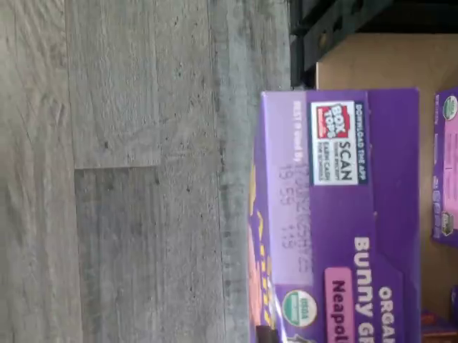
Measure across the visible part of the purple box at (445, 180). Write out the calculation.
Actual size ≈ 13.4 cm
Endpoints: (445, 91), (445, 243)
Apparent size = 243 - 91 = 152 px
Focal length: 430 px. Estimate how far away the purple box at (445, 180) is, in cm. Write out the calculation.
Depth = focal length * actual size / apparent size = 430 * 13.4 / 152 = 37.9 cm
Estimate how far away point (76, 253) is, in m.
0.430
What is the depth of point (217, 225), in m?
0.450
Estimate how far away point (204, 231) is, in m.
0.447
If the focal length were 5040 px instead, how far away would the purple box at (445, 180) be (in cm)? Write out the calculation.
Depth = focal length * actual size / apparent size = 5040 * 13.4 / 152 = 444.3 cm
